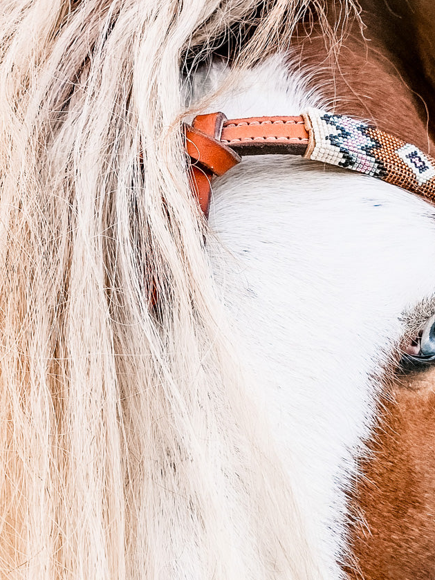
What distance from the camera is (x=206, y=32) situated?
25.0 inches

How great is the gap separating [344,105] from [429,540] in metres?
0.41

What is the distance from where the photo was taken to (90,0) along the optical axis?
2.12 feet

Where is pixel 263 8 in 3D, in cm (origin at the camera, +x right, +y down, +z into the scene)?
(5, -27, 67)

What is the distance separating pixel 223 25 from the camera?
2.10ft

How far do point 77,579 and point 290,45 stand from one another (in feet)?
1.65

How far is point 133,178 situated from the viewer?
541 millimetres

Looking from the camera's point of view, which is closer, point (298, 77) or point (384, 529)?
point (384, 529)

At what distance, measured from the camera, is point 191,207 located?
52 cm

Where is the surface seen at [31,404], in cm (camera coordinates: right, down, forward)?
(-13, 8, 49)

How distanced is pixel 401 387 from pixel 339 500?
0.38 ft

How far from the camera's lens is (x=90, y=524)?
47 cm

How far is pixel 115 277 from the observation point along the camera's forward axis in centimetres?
53

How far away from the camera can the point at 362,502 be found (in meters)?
0.53

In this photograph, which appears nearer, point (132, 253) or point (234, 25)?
point (132, 253)

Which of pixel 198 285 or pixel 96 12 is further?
pixel 96 12

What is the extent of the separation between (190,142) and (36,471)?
10.7 inches

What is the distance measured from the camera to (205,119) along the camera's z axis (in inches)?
22.6

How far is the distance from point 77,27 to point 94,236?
219 millimetres

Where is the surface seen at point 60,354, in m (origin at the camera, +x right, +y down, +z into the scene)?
(-0.11, 0.05, 0.51)

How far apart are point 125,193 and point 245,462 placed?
0.22m
